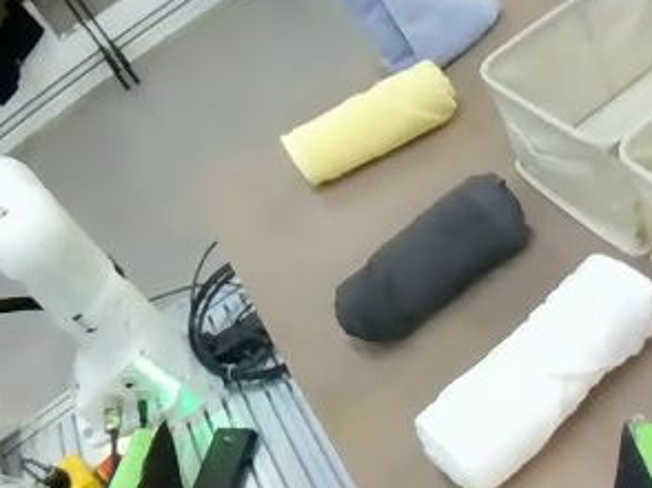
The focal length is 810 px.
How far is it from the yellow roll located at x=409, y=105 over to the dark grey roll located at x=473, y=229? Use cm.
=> 25.9
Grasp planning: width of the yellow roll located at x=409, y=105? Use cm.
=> 7.6
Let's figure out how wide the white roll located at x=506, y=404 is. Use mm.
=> 78
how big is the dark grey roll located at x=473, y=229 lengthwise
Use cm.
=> 20.7
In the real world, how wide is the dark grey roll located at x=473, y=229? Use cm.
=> 8.1
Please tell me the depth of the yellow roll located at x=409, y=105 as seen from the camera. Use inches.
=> 38.1
